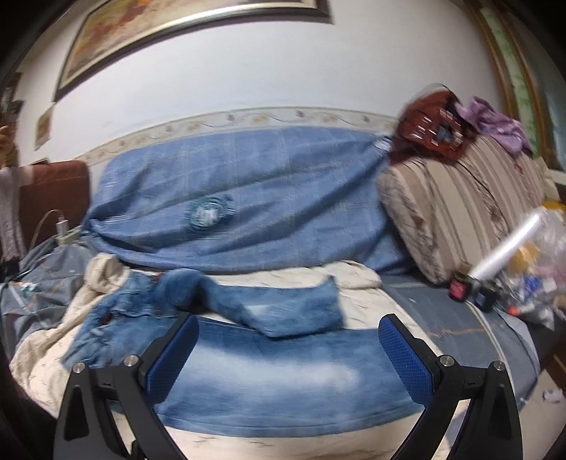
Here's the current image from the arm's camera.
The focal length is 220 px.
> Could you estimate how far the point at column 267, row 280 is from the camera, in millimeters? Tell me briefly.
In this image, the depth of the point at column 267, row 280 is roughly 500 millimeters.
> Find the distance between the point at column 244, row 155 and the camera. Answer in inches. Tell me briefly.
In camera coordinates, the point at column 244, row 155 has a depth of 23.7 inches.
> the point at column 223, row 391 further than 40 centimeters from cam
No.
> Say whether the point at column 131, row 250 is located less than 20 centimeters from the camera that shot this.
No.
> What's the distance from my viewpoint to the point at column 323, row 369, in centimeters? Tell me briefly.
The camera is separated from the point at column 323, row 369 by 24.5 centimeters.
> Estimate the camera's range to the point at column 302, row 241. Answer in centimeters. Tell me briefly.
In this image, the depth of the point at column 302, row 241 is roughly 56.9 centimeters.
